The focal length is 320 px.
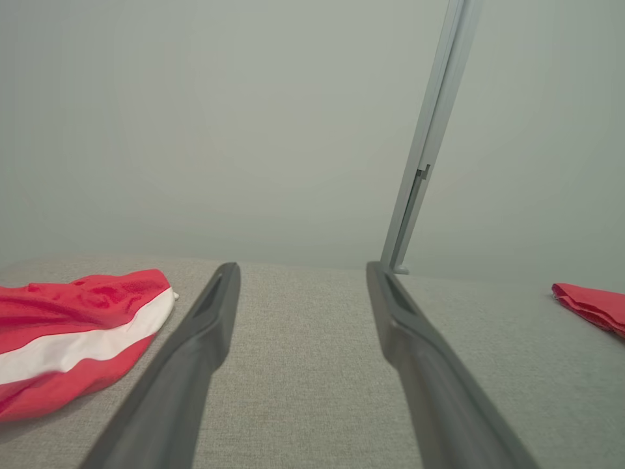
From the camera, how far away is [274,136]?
0.673m

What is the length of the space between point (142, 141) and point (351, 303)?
0.535 m

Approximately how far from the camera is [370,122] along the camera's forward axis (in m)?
0.685

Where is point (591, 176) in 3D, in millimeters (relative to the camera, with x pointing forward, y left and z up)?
(793, -702, 145)

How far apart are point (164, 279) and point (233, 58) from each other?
18.28 inches

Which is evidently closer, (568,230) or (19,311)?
(19,311)

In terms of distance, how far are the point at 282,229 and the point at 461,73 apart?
0.512 metres

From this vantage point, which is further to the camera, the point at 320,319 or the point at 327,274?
the point at 327,274

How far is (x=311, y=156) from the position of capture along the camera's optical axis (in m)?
0.699

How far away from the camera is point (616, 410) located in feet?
0.950

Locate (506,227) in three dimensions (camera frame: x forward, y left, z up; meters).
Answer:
(0.833, -0.502, 0.017)

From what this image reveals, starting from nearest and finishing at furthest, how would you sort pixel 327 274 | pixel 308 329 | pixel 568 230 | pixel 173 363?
pixel 173 363 → pixel 308 329 → pixel 327 274 → pixel 568 230

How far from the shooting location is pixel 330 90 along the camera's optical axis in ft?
2.130

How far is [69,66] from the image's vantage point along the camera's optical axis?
1.855ft

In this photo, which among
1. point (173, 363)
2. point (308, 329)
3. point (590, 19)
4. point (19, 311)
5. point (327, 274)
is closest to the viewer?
point (173, 363)

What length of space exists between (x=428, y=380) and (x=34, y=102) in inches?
31.72

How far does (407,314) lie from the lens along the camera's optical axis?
8.2cm

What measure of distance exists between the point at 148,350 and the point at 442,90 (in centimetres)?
71.1

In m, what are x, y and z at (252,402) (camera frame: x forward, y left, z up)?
(0.245, 0.045, -0.127)

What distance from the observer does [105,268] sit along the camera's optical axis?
402mm

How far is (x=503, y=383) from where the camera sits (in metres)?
0.299

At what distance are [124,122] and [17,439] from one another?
1.908 ft

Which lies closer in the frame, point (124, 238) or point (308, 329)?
point (308, 329)
